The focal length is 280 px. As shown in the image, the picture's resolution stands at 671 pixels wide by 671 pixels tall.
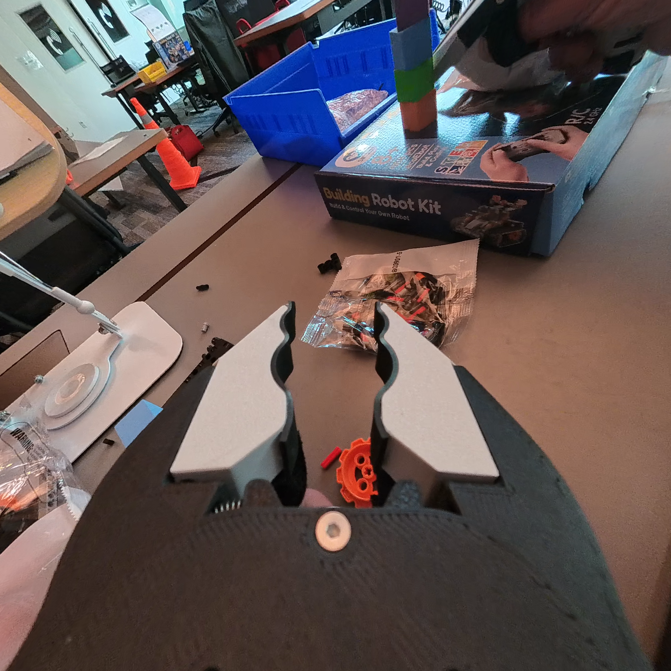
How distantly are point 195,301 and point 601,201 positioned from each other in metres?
0.414

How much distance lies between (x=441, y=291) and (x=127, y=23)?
8080 mm

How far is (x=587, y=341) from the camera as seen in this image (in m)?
0.177

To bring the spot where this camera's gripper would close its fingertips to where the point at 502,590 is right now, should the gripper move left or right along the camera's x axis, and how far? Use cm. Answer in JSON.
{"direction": "right", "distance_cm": 2.5}

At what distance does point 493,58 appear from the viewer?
0.223 metres

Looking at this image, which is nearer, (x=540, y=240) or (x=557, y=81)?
(x=540, y=240)

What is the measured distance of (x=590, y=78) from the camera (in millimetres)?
224

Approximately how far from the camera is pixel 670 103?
10.81 inches

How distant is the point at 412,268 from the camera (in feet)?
0.805

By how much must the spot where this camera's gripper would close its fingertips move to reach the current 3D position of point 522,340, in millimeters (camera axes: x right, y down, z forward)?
(127, 19, 40)

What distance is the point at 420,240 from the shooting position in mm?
279

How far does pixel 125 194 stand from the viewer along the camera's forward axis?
3.446 meters

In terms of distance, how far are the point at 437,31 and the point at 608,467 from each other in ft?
1.706

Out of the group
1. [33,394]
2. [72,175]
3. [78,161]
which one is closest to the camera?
[33,394]

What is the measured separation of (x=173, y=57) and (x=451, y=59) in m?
4.583

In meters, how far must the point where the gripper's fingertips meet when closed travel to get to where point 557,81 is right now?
0.302

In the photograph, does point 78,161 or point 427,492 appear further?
point 78,161

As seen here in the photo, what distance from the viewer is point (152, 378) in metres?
0.282

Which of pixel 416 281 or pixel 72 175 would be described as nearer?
pixel 416 281

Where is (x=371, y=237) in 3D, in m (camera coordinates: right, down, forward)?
(0.039, -0.106, 0.306)

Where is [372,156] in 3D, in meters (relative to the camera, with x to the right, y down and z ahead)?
(0.037, -0.183, 0.287)

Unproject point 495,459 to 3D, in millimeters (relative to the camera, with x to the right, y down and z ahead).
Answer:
(37, 28, 65)

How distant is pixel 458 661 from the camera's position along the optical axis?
37mm

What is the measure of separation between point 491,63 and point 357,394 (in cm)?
29.2

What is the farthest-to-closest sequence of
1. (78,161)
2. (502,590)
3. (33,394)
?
1. (78,161)
2. (33,394)
3. (502,590)

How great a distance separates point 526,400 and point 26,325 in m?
1.503

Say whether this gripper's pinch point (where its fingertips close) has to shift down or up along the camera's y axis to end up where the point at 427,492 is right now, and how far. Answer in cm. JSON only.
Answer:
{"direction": "down", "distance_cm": 5.1}
